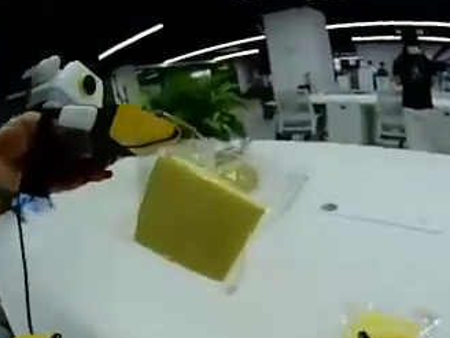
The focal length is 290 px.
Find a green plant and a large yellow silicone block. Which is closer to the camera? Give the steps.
Green plant: pixel (205, 103), depth ≈ 77.8 cm
Large yellow silicone block: pixel (196, 220), depth ≈ 19.3 cm
Compare the depths: 19.3 < 77.8
Closer to the camera: large yellow silicone block
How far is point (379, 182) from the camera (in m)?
0.668
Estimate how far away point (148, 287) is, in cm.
44.6
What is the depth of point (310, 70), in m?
4.643
